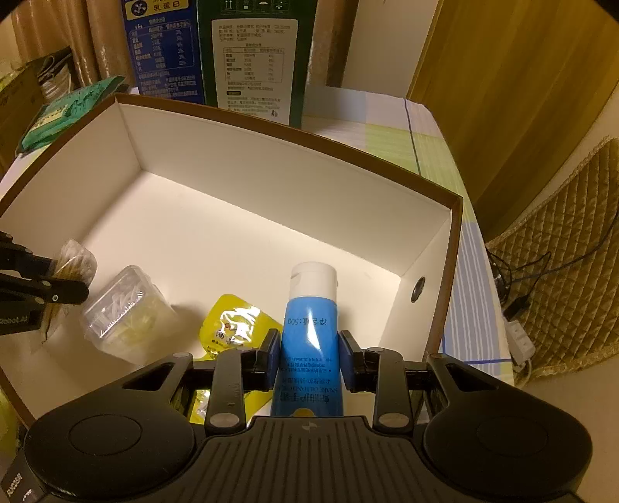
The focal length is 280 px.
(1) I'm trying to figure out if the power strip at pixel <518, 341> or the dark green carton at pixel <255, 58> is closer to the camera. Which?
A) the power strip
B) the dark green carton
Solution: B) the dark green carton
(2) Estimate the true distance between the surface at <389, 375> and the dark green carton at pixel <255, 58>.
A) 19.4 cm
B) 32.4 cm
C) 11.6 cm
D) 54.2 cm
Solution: B) 32.4 cm
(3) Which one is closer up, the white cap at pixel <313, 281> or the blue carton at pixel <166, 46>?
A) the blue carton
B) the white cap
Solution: B) the white cap
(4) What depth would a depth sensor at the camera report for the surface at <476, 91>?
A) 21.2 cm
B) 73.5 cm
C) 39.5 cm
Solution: C) 39.5 cm
